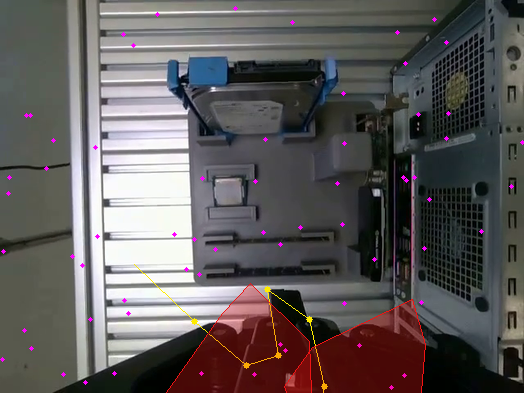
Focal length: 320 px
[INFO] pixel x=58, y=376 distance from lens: 119.1 centimetres.
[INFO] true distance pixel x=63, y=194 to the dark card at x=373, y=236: 119.7 centimetres.
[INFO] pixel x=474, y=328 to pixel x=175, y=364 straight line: 23.5 centimetres.
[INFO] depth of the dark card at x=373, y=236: 30.2 centimetres.
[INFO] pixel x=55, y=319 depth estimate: 118.1 centimetres.
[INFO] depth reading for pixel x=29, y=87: 116.1 centimetres.
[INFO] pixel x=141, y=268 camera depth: 37.8 centimetres.
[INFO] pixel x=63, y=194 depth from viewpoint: 116.5 centimetres.
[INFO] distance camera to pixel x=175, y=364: 9.0 centimetres.
